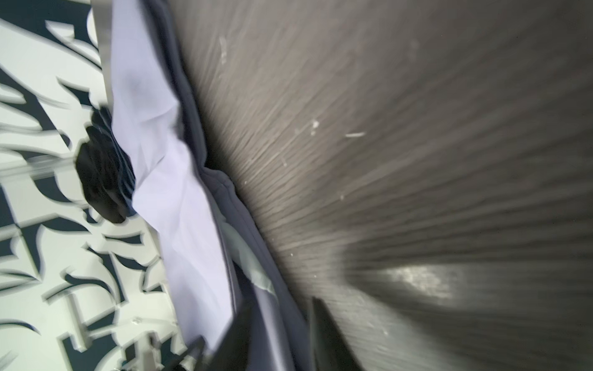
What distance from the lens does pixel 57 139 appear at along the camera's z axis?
57.4cm

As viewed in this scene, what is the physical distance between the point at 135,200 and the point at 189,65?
0.449 ft

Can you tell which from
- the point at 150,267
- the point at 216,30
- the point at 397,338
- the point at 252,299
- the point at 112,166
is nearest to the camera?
the point at 397,338

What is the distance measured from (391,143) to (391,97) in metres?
0.012

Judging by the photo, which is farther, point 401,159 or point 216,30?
point 216,30

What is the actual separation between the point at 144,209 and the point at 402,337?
0.217 metres

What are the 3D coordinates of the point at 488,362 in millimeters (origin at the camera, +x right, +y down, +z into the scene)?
(58, 50, 66)

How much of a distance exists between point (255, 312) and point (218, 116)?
4.35 inches

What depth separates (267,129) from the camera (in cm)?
10.6

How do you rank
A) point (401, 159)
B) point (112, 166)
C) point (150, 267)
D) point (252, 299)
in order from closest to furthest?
point (401, 159) → point (252, 299) → point (112, 166) → point (150, 267)

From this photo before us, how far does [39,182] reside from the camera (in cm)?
61.7

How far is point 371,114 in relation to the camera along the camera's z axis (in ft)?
0.223

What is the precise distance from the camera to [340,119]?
7.6 centimetres

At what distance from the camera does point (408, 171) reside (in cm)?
6.6

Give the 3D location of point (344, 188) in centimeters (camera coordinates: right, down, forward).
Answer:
(1.9, 0.1, 8.4)

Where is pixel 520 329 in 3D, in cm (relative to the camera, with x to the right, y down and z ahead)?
(5.9, 3.5, 5.8)

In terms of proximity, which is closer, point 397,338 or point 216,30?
point 397,338

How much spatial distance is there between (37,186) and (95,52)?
0.510m

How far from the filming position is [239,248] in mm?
137

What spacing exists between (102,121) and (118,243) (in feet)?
1.290

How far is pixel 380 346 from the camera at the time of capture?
9.7 cm

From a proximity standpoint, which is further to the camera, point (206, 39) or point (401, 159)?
point (206, 39)

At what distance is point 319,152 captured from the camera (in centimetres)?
8.8
